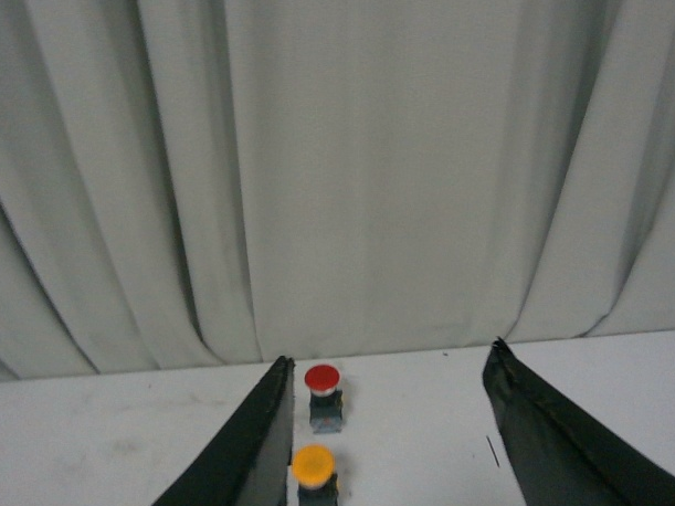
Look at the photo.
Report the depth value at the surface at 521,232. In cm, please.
48.6

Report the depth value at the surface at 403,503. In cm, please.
39.3

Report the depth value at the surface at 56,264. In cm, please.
47.1

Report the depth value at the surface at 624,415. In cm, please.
45.3

